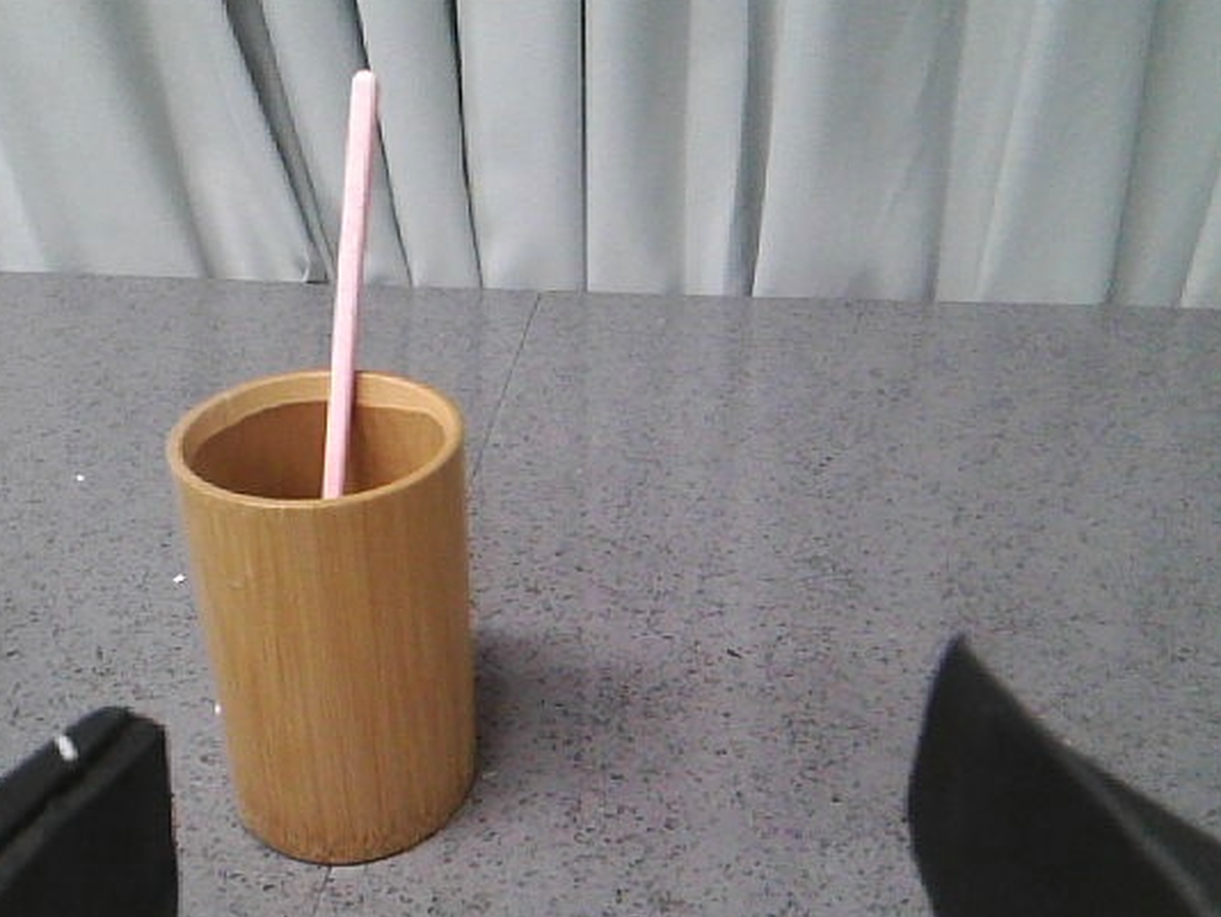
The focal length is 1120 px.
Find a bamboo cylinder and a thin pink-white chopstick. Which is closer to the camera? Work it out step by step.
Bamboo cylinder: at (332, 600), depth: about 29.4 cm
Thin pink-white chopstick: at (364, 85), depth: about 33.6 cm
Compare the depths: 29.4 < 33.6
Closer: bamboo cylinder
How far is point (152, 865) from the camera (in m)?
0.111
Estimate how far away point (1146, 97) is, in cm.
63.7
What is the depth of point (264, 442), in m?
0.344
